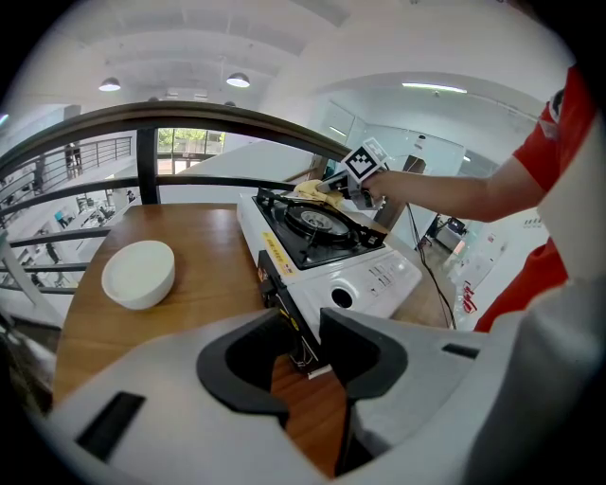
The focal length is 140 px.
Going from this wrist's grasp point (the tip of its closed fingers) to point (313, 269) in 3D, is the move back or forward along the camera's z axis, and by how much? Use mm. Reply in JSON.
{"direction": "forward", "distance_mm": 46}

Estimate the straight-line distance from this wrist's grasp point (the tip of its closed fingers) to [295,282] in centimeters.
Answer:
3.1

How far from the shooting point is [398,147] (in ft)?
8.81

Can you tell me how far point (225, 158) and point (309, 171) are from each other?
135.7 centimetres

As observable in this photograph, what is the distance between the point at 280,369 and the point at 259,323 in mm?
97

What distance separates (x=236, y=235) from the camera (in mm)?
294

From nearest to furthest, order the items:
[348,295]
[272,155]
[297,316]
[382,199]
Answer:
[297,316], [348,295], [382,199], [272,155]

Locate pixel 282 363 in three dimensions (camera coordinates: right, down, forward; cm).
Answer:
(-2.1, 14.0, 13.2)

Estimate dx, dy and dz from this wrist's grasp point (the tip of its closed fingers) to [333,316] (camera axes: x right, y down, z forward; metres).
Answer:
(0.015, 0.000, -0.018)

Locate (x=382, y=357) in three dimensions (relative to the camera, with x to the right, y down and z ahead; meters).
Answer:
(0.036, 0.052, 0.048)

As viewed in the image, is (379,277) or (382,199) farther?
(382,199)

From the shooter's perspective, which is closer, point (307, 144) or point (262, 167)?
point (307, 144)

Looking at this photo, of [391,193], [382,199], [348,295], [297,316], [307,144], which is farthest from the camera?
[307,144]

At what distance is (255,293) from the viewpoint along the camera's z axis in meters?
0.20

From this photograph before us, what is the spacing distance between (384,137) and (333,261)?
4355 millimetres

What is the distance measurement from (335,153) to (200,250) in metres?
0.62

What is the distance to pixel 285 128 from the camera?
411mm

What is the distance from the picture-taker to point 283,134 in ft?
1.40

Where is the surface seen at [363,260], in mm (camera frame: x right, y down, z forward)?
(89, 30, 195)

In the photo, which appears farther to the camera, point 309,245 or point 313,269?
point 309,245

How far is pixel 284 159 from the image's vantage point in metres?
2.09

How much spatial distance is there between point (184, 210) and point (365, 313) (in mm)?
443

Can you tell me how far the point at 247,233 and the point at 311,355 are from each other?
20.7 centimetres

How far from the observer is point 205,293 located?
0.17 metres

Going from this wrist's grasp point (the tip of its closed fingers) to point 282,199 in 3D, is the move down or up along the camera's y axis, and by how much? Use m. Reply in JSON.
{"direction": "up", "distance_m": 0.136}

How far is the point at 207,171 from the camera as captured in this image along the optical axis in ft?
5.34

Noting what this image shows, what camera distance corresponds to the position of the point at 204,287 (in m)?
0.18
